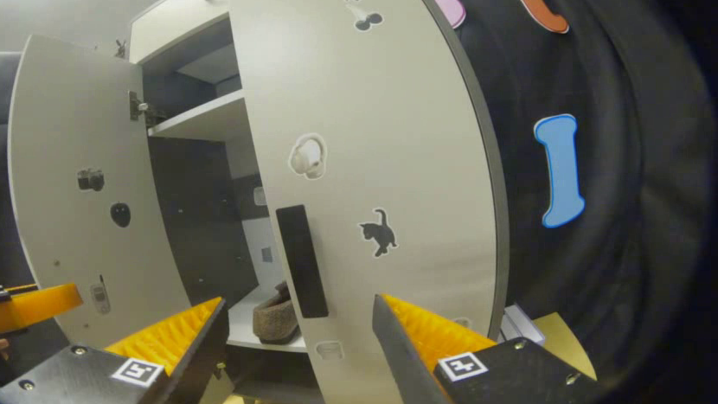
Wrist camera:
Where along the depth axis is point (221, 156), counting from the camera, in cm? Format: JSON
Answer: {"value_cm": 61.2}
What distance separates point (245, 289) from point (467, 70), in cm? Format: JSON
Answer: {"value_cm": 67.5}
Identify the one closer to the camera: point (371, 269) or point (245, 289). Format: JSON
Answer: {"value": "point (371, 269)"}
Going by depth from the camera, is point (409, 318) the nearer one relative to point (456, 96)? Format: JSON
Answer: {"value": true}
